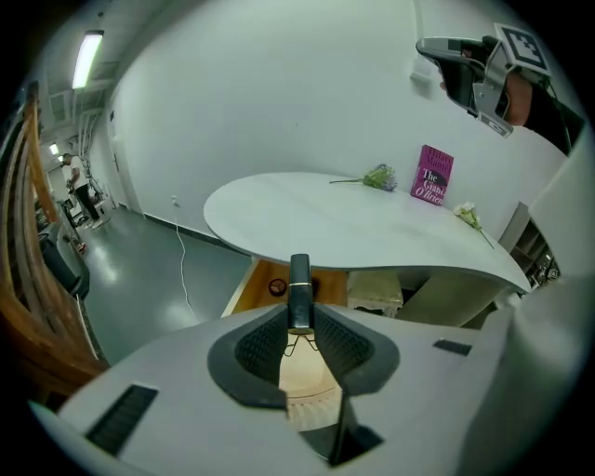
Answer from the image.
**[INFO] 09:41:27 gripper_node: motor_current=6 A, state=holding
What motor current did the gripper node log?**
The gripper node logged a motor current of 6 A.

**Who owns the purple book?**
I can't tell from the photo.

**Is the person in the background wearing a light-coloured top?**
Yes, the person in the background has a light-coloured top on.

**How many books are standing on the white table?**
Just one.

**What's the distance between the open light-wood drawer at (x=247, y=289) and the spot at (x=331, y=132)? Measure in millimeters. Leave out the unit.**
688

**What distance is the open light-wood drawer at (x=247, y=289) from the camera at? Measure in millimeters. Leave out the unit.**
272

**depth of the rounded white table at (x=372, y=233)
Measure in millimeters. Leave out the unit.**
226

